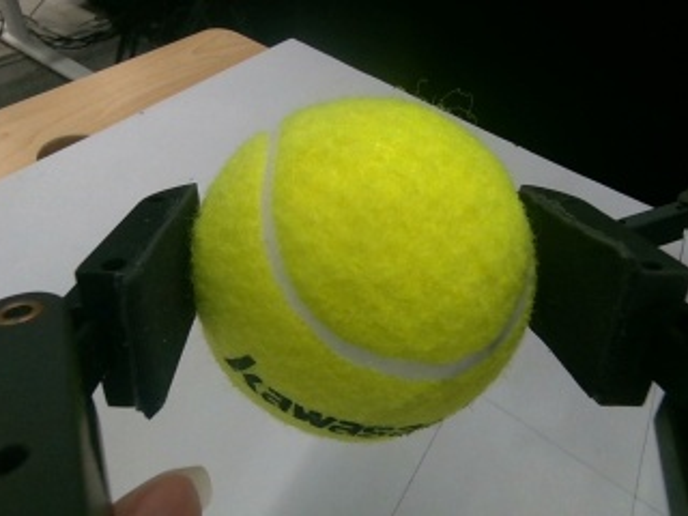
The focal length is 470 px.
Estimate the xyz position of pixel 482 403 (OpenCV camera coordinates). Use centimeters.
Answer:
(7.2, 7.6, 24.6)

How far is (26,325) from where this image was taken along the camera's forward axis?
0.07 meters

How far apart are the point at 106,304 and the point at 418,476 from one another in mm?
183

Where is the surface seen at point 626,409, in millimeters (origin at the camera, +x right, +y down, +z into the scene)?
(155, 83, 259)

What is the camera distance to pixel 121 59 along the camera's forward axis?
165.3cm

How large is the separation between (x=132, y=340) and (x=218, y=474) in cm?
14.6

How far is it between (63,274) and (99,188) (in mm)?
73

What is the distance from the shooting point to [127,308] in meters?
0.07

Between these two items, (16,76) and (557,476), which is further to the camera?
(16,76)

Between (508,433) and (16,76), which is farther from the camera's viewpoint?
(16,76)

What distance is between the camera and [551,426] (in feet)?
0.80

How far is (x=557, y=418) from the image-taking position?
0.814 ft

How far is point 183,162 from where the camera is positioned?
0.33 metres

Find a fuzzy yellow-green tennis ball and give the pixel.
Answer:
(364,263)

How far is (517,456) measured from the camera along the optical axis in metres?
0.23

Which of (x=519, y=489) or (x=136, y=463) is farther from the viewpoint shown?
(x=519, y=489)

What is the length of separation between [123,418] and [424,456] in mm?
139

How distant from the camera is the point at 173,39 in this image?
1.75m
